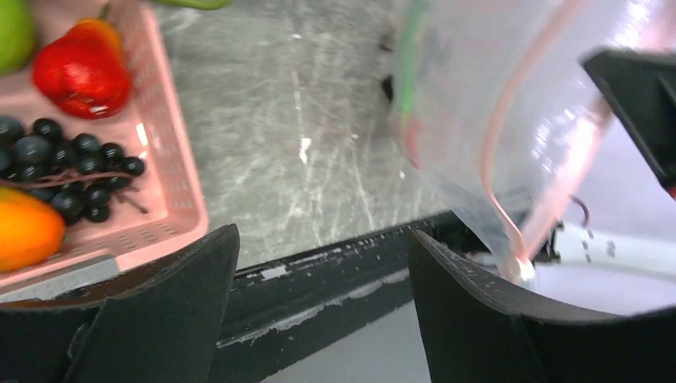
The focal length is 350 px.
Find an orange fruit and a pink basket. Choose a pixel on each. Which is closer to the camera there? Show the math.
Orange fruit: pixel (31, 223), depth: about 21.5 cm
Pink basket: pixel (137, 237), depth: about 26.5 cm
Compare the depths: 21.5 < 26.5
Closer: orange fruit
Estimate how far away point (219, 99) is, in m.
0.35
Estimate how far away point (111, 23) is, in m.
0.27
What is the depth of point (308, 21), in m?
0.41
